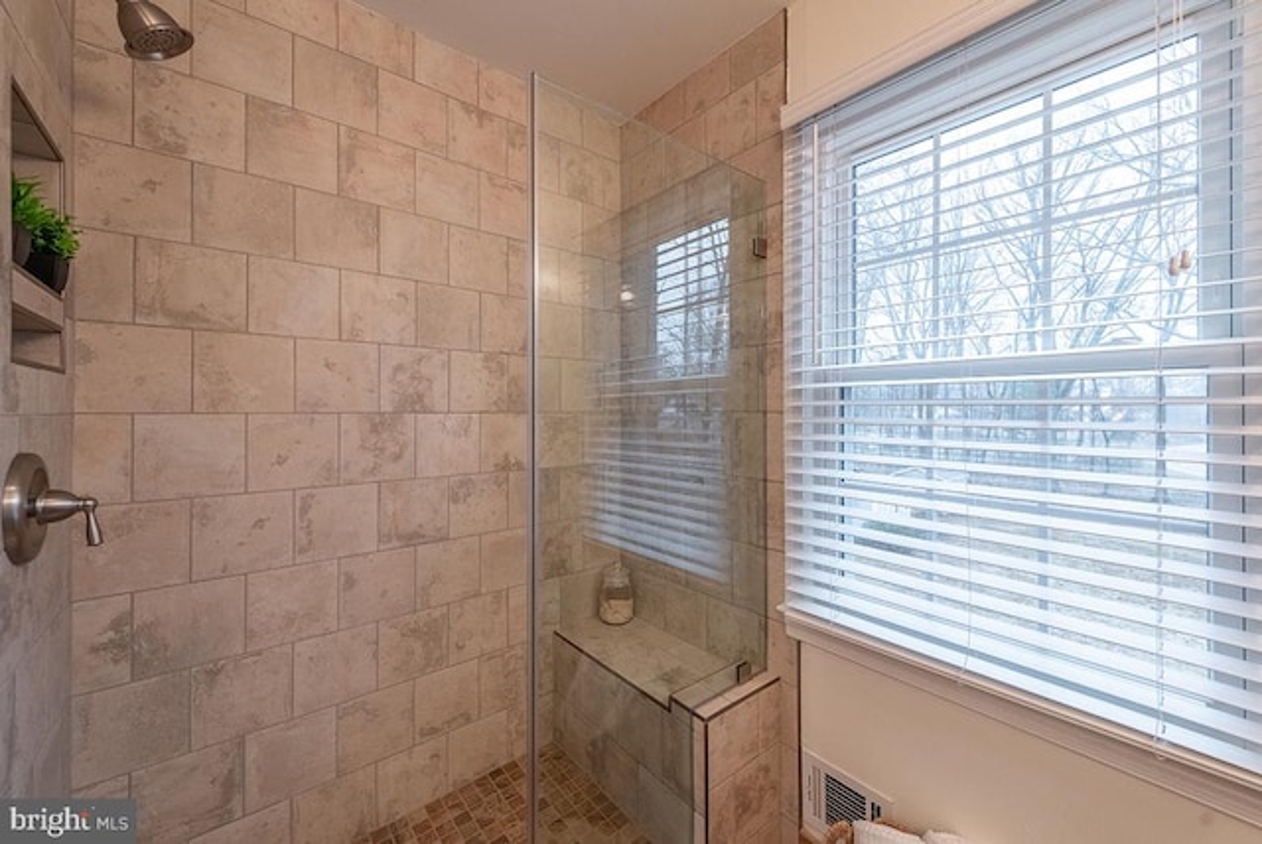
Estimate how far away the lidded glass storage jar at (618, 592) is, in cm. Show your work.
Opposite edges: (618, 559), (618, 625)
True span: about 16.3 cm
Apparent span = 625 - 559 = 66 px
Focal length: about 510 px
Distance = focal length * true span / apparent span = 510 * 16.3 / 66 = 126.0 cm
